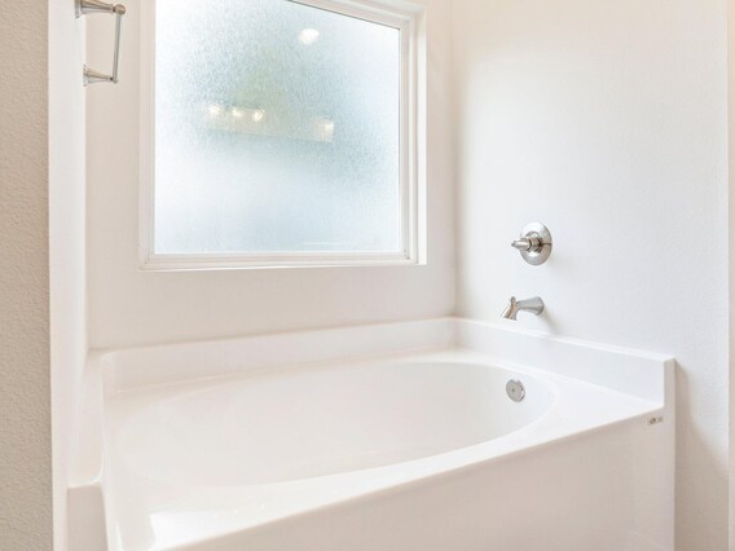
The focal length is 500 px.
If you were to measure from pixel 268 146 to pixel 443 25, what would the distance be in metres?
0.95

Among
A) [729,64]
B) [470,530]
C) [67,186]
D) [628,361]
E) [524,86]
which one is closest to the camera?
[67,186]

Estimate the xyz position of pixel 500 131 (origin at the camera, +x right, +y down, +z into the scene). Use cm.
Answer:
(51, -55, 191)

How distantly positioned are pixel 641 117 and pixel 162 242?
1529mm

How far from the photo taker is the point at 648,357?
53.7 inches

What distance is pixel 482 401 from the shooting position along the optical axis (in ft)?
5.99

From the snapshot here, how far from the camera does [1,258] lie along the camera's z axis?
479 mm

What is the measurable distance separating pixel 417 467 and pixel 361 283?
3.51 ft

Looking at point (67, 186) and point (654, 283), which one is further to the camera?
point (654, 283)

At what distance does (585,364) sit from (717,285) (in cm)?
45

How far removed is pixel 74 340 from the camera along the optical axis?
3.00 feet

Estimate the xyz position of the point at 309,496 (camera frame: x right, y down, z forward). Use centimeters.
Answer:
(-10, 38, 86)

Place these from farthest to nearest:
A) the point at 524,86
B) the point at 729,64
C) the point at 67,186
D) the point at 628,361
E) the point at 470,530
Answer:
1. the point at 524,86
2. the point at 628,361
3. the point at 729,64
4. the point at 470,530
5. the point at 67,186

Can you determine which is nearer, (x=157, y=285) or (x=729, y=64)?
(x=729, y=64)

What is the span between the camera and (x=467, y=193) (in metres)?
2.09

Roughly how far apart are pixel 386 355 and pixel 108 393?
0.96m

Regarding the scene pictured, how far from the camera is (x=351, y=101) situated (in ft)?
6.77

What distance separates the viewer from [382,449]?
1829 mm

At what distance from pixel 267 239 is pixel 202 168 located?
33cm

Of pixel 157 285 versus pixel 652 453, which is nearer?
pixel 652 453

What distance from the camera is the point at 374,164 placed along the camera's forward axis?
2121 millimetres

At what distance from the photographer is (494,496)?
1.00m

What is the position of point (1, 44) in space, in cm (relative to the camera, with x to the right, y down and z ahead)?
(-34, -22, 48)
